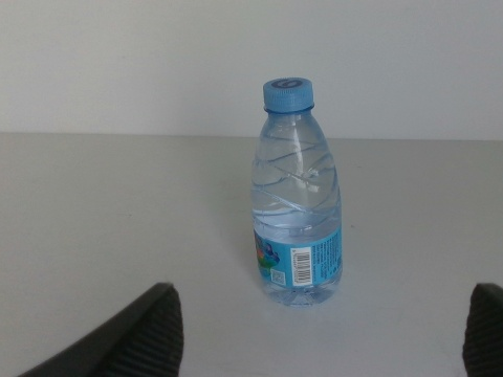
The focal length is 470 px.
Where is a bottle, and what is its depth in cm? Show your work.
Location: (294, 177)
Opposite edges: (286, 79), (304, 304)
Span in pixels = √((304 − 286)² + (304 − 79)²) = 226 px
Actual span ≈ 16.4 cm
Depth = focal length × actual span ÷ span in pixels = 470 × 16.4 ÷ 226 = 34.1 cm
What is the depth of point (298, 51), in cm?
59.2
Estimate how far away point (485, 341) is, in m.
0.106
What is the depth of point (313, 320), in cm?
34.4
